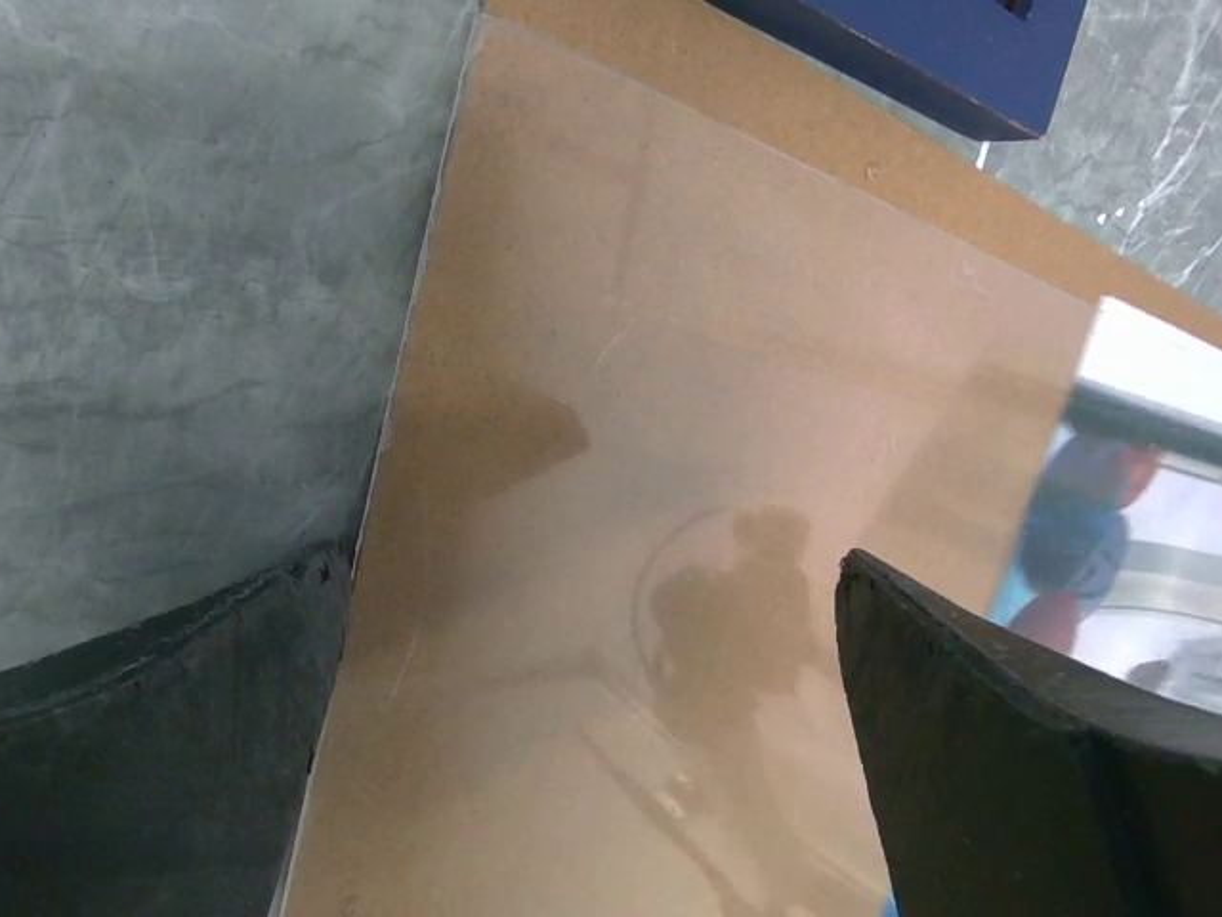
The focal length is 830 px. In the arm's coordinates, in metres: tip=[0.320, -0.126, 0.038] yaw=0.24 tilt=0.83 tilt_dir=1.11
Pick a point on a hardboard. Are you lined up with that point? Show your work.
Hardboard: at (736, 377)
Spot straight below the gripper: (519, 517)
Offset right in the image ≈ 0.055 m
Offset up in the image ≈ 0.025 m
Image right, in the arm's axes = (cos(yaw), sin(yaw)) = (cos(0.24), sin(0.24)) = (0.971, 0.238)
Image up, in the arm's axes = (-sin(yaw), cos(yaw)) = (-0.238, 0.971)
Move = offset right × image right + offset up × image up = 0.055 × (0.971, 0.238) + 0.025 × (-0.238, 0.971) = (0.047, 0.037) m
New position = tip + move = (0.320, -0.126) + (0.047, 0.037) = (0.367, -0.089) m
Distance to move = √(0.047² + 0.037²) = 0.060 m
Lined up (within 0.02 m)? 0.060 ≥ 0.02, so no
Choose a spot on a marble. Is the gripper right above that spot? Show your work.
Marble: at (128, 176)
Spot straight below the gripper: (519, 517)
Offset right in the image ≈ -0.062 m
Offset up in the image ≈ 0.066 m
Image right, in the arm's axes = (cos(yaw), sin(yaw)) = (cos(0.24), sin(0.24)) = (0.971, 0.238)
Image up, in the arm's axes = (-sin(yaw), cos(yaw)) = (-0.238, 0.971)
Move = offset right × image right + offset up × image up = -0.062 × (0.971, 0.238) + 0.066 × (-0.238, 0.971) = (-0.076, 0.049) m
New position = tip + move = (0.320, -0.126) + (-0.076, 0.049) = (0.244, -0.077) m
Distance to move = √((-0.076)² + 0.049²) = 0.090 m
Lined up (within 0.02 m)? 0.090 ≥ 0.02, so no
